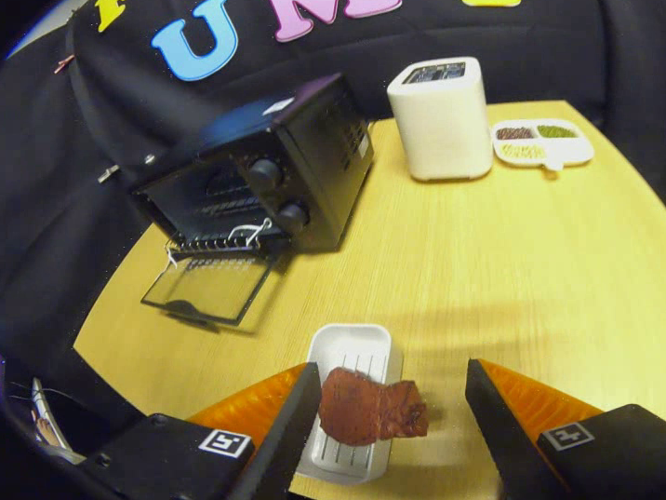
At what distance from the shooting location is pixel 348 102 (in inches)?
15.90

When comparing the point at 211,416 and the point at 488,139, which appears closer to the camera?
the point at 211,416

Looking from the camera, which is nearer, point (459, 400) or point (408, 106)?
point (459, 400)

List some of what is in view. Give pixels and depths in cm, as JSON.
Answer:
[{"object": "divided dish", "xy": [543, 144], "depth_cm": 34.8}, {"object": "toaster oven", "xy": [266, 176], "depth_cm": 29.3}, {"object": "white appliance", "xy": [440, 120], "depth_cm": 32.6}, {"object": "wooden table", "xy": [526, 269], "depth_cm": 25.5}, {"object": "white ridged tray", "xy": [352, 463], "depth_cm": 18.6}]

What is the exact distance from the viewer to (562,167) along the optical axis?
1.052 ft

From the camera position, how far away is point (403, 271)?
322mm

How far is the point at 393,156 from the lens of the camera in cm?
52.7

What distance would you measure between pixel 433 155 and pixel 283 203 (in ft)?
0.689

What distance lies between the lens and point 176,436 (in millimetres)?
67

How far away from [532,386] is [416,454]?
14.2cm

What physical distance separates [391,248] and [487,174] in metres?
0.200

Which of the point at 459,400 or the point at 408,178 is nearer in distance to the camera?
the point at 459,400

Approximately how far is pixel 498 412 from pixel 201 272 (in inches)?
19.64

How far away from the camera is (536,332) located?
0.206 meters

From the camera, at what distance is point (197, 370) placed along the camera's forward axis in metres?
0.330

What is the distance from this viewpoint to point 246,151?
289 mm

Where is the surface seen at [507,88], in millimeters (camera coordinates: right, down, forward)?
(435, -492, 595)

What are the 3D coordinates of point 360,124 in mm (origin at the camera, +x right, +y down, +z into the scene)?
(37, -228, 444)
